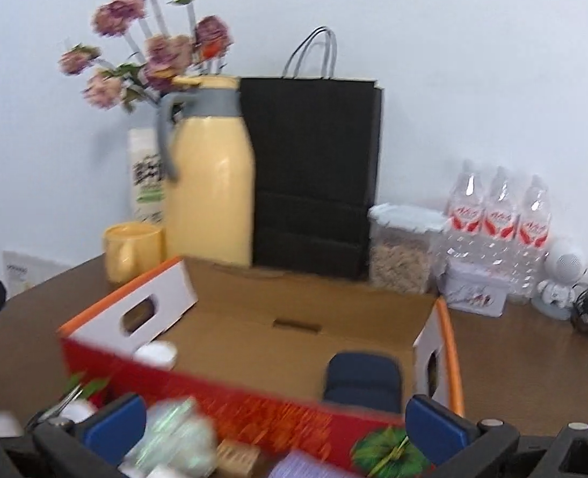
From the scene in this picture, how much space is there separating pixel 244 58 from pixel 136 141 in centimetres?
27.5

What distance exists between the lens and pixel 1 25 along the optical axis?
0.959m

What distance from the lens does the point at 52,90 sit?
936 mm

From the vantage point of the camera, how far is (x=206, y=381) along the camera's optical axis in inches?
10.21

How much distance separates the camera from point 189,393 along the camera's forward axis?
0.267 metres

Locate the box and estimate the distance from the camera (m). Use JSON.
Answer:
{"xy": [222, 398], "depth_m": 0.261}

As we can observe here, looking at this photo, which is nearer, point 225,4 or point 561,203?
point 561,203

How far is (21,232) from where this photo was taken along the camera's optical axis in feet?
3.646

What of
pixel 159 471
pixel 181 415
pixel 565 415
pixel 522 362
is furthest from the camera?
pixel 522 362

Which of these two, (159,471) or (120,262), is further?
(120,262)

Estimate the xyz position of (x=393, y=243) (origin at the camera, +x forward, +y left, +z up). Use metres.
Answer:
(0.608, -0.155, -0.004)

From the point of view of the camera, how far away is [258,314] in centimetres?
50.0

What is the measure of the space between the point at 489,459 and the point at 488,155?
68.5cm

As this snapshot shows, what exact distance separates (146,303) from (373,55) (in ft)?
1.876

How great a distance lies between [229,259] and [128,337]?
0.787 feet

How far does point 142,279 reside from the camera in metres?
0.422

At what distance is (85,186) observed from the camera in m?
0.966

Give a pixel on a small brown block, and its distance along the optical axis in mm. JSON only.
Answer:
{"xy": [238, 458], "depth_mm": 260}

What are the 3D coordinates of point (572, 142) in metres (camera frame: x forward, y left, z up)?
(0.581, -0.499, 0.196)
